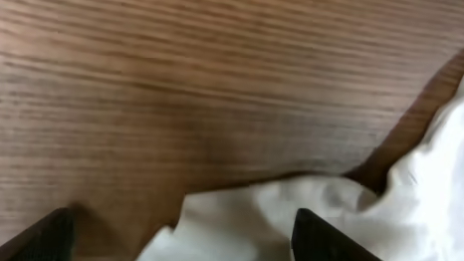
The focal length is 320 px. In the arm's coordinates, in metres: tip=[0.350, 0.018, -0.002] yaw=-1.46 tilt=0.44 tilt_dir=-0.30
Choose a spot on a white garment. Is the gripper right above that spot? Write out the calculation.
White garment: pixel (429, 227)
Going straight down, the gripper lands at: (175, 210)
Offset right in the image ≈ 0.092 m
Offset up in the image ≈ -0.008 m
Image right, in the arm's axes = (cos(yaw), sin(yaw)) = (cos(-1.46), sin(-1.46)) = (0.111, -0.994)
Image up, in the arm's axes = (-sin(yaw), cos(yaw)) = (0.994, 0.111)
Move = offset right × image right + offset up × image up = 0.092 × (0.111, -0.994) + (-0.008) × (0.994, 0.111) = (0.002, -0.092) m
New position = tip + move = (0.350, 0.018) + (0.002, -0.092) = (0.352, -0.074) m
Length of the move = √(0.002² + (-0.092)²) = 0.092 m
Lined up (within 0.02 m)? 0.092 ≥ 0.02, so no
